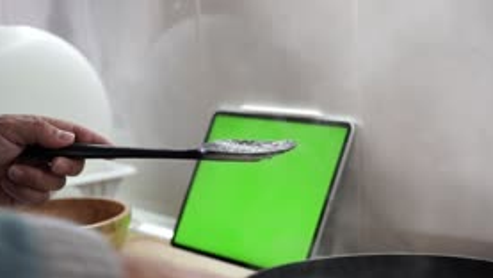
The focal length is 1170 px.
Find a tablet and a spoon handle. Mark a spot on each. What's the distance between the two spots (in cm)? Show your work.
Tablet: at (264, 191), depth ~ 152.1 cm
Spoon handle: at (107, 152), depth ~ 120.3 cm
Offset in the image plane ~ 15.6 cm
Depth offset = 152.1 - 120.3 = 31.8 cm
Distance = sqrt(offset in the image plane**2 + depth offset**2) = sqrt(15.6**2 + 31.8**2) = 35.4 cm
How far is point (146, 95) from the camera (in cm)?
177.8
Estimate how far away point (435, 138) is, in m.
1.314
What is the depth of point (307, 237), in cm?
144.6
